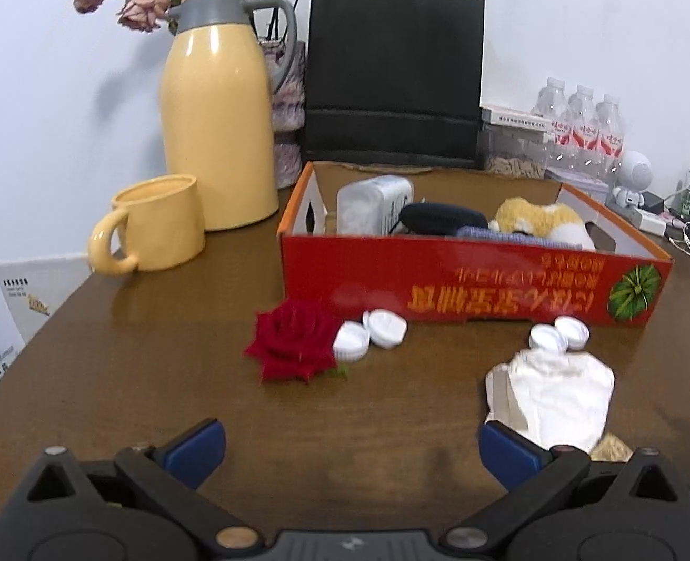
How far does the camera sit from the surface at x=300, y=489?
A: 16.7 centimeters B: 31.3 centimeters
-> A: 16.7 centimeters
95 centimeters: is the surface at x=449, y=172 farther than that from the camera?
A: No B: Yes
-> A: No
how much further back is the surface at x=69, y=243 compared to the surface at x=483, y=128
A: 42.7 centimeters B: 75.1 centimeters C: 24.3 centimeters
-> C: 24.3 centimeters
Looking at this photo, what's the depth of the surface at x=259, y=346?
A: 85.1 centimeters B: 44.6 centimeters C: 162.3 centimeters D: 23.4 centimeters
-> D: 23.4 centimeters
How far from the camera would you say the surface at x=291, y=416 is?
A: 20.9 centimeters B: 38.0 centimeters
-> A: 20.9 centimeters
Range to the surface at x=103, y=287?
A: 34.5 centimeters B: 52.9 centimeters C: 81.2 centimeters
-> A: 34.5 centimeters
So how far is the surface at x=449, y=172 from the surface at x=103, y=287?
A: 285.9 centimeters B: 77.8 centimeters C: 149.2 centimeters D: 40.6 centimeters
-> D: 40.6 centimeters
